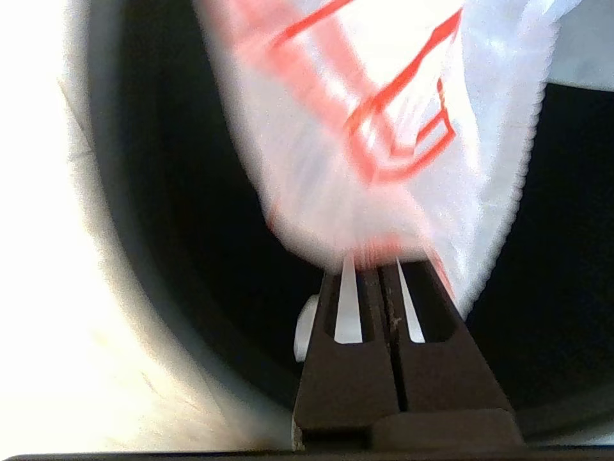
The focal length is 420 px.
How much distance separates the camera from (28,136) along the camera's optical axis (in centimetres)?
37.0

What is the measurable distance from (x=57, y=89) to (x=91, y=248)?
0.150m

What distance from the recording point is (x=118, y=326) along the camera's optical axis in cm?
46.6

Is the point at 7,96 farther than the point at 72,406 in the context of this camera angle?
No

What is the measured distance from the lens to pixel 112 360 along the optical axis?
0.488 meters

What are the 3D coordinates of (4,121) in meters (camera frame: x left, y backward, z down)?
(0.253, -0.364, -0.091)

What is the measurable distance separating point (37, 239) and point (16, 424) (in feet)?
0.889

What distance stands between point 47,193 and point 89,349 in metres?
0.188

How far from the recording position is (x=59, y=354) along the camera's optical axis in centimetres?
48.0

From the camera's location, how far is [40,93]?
0.355m

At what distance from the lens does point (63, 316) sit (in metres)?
0.458

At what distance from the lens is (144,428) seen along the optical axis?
541 mm

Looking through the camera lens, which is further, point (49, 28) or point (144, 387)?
point (144, 387)

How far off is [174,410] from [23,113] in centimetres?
37.2

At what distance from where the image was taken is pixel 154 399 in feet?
1.706

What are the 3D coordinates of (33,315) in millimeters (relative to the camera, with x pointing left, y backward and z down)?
(288, -455, 91)

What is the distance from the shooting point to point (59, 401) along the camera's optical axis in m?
0.513

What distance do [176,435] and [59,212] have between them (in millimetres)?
327

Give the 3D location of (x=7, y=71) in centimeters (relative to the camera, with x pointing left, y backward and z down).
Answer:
(23.8, -34.6, -12.6)

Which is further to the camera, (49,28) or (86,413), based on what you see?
(86,413)

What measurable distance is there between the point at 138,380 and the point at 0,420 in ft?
0.580
